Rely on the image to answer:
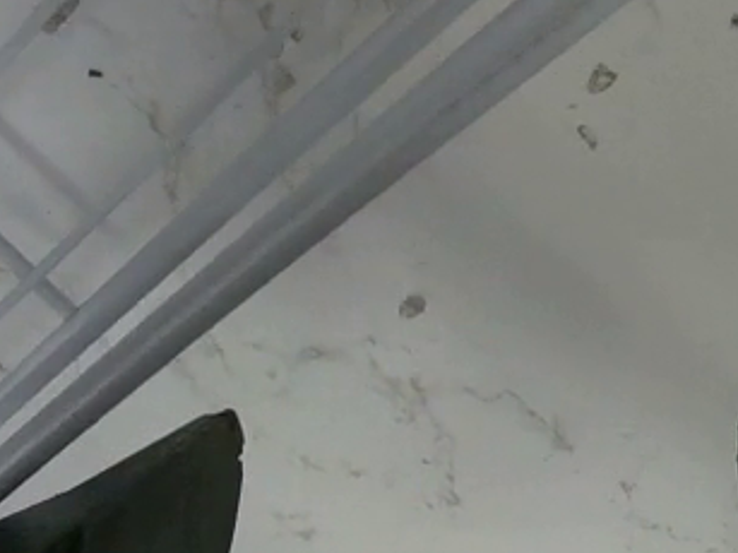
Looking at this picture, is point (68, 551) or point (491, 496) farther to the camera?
point (491, 496)

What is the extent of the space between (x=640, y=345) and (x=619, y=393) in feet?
0.042

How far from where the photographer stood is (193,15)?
0.637ft

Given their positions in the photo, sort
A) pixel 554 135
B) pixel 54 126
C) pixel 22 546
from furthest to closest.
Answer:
1. pixel 54 126
2. pixel 554 135
3. pixel 22 546

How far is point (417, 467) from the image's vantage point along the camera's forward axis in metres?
0.224

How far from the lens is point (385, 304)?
209 mm

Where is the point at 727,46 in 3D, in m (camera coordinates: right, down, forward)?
(0.068, -0.044, 0.172)

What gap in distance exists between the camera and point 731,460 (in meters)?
0.205

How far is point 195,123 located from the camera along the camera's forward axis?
203mm

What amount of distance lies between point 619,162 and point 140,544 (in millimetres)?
119

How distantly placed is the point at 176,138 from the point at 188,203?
14mm

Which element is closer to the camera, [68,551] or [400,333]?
[68,551]

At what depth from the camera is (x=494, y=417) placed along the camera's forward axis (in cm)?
21.4

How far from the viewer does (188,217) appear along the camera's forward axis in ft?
0.695

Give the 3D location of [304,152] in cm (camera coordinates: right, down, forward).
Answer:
(-1.3, -2.6, 20.0)

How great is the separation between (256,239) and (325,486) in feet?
0.212

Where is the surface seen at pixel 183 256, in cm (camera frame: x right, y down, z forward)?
(-4.0, -0.4, 21.6)

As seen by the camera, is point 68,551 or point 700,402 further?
point 700,402

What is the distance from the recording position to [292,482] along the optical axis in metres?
0.234

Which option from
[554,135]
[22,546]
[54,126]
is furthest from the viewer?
[54,126]

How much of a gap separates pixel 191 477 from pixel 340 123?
3.56 inches

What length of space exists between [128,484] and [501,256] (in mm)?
108

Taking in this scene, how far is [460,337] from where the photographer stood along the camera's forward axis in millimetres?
208
